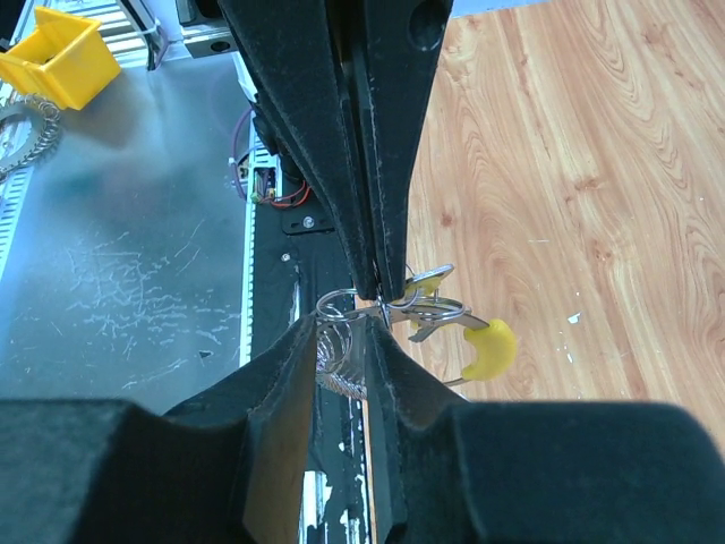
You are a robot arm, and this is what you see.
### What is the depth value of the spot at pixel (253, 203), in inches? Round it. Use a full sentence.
The depth of the spot at pixel (253, 203) is 22 inches.

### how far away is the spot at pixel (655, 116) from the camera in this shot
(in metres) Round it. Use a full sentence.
The estimated depth of the spot at pixel (655, 116) from the camera is 0.54 metres.

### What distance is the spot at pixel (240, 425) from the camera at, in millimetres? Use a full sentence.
The spot at pixel (240, 425) sits 61 millimetres from the camera.

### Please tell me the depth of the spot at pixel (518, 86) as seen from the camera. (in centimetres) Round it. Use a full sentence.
The spot at pixel (518, 86) is at a depth of 59 centimetres.

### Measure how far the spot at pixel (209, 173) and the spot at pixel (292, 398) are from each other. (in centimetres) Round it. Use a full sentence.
The spot at pixel (209, 173) and the spot at pixel (292, 398) sit about 56 centimetres from each other.

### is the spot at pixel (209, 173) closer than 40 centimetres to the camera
no

